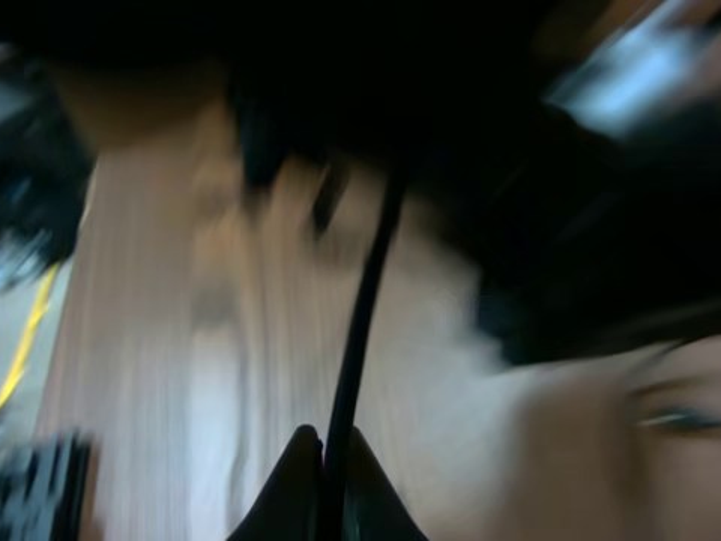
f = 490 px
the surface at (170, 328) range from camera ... 38.9 centimetres
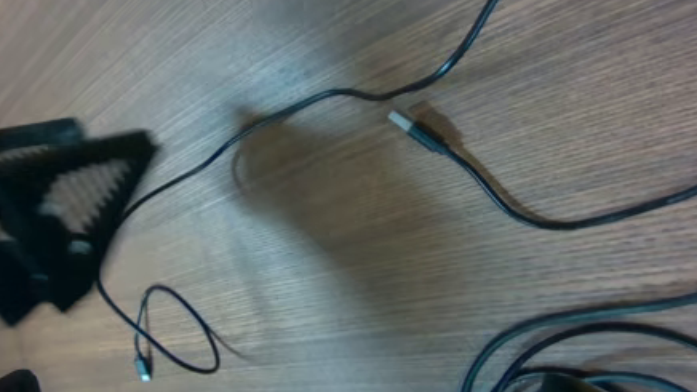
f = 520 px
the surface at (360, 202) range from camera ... 29.5 centimetres
